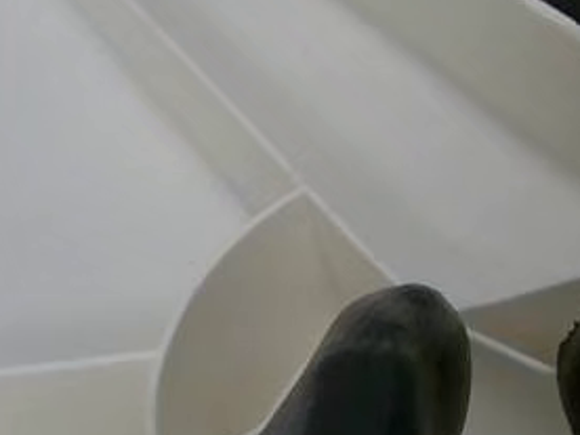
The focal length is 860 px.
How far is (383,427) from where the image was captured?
6.6cm

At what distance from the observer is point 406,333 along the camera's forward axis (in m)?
0.078

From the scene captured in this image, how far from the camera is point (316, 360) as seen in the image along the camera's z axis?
3.06 inches

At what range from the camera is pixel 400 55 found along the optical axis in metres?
0.217

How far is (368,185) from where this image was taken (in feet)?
0.606

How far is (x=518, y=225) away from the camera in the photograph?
0.547ft

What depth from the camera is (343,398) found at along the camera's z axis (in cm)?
6.9

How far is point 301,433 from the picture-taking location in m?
0.066

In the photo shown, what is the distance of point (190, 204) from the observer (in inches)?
7.24
